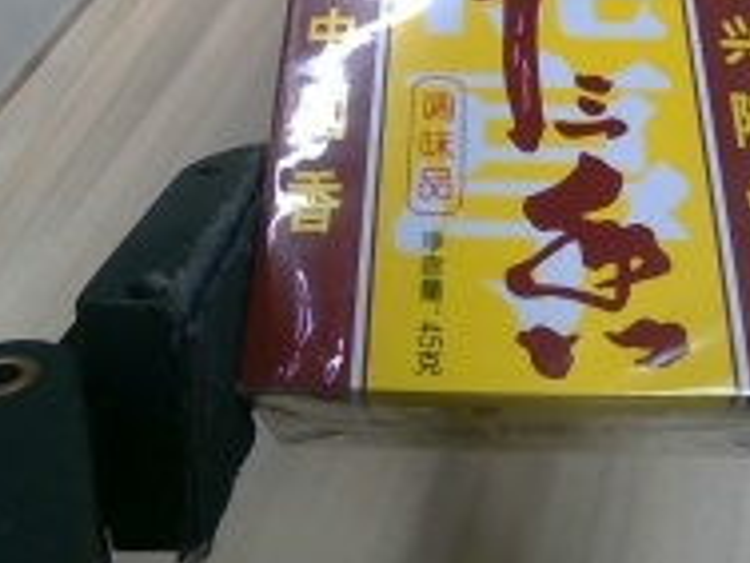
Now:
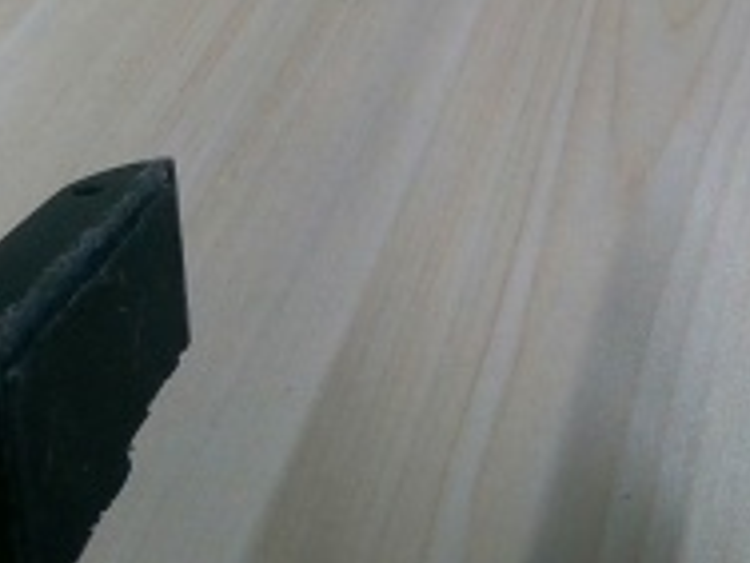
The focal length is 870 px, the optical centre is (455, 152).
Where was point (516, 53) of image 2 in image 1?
hidden
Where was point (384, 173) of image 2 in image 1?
hidden
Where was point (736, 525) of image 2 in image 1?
out of view
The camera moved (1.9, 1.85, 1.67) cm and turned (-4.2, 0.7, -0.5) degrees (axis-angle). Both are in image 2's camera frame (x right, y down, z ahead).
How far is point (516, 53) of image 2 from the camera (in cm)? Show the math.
In image 1: hidden, so can't triangulate
Depth by eye ≈ 17.1 cm
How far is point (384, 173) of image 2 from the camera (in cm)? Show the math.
In image 1: hidden, so can't triangulate
Depth by eye ≈ 15.5 cm
